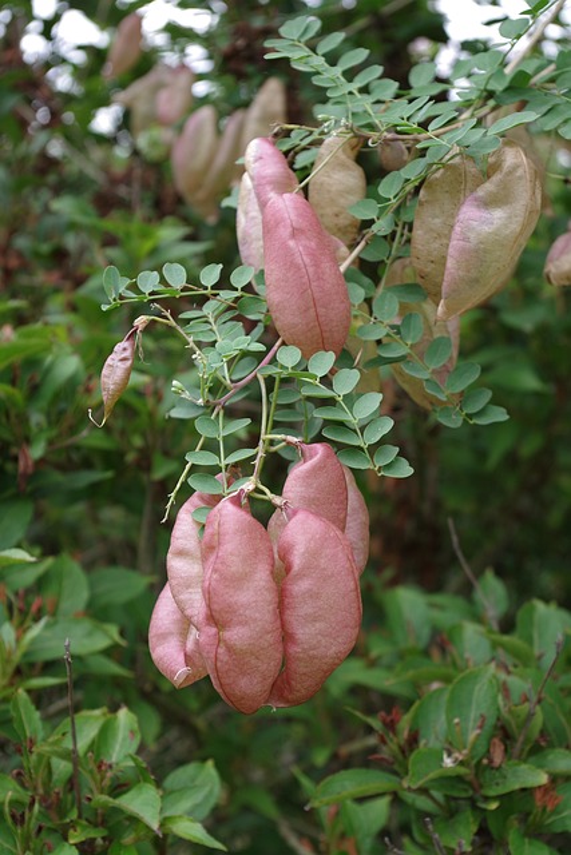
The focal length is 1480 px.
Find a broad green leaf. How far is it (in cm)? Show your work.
Pixel: (472, 711)
Edge pixels: (471, 759), (478, 668)
Span in pixels = sqrt((478 - 471)**2 + (759 - 668)**2) = 91 px
Actual span ~ 3.6 cm
Distance from the camera = focal length * actual span / span in pixels = 1480 * 3.6 / 91 = 58.5 cm
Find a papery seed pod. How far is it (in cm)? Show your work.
Pixel: (240, 607)
Edge pixels: (232, 497), (248, 711)
Span in pixels = sqrt((248 - 232)**2 + (711 - 497)**2) = 215 px
Actual span ~ 6.2 cm
Distance from the camera = focal length * actual span / span in pixels = 1480 * 6.2 / 215 = 42.7 cm
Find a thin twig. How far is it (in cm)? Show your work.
Pixel: (72, 730)
Edge pixels: (66, 639), (79, 818)
Span in pixels = sqrt((79 - 66)**2 + (818 - 639)**2) = 179 px
Actual span ~ 6.4 cm
Distance from the camera = focal length * actual span / span in pixels = 1480 * 6.4 / 179 = 52.9 cm
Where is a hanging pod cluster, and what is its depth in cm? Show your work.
Pixel: (266, 588)
Edge pixels: (181, 687), (347, 470)
Span in pixels = sqrt((347 - 181)**2 + (687 - 470)**2) = 273 px
Actual span ~ 8.0 cm
Distance from the camera = focal length * actual span / span in pixels = 1480 * 8.0 / 273 = 43.4 cm
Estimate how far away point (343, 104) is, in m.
0.558
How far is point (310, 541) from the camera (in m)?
0.432
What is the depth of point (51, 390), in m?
0.698
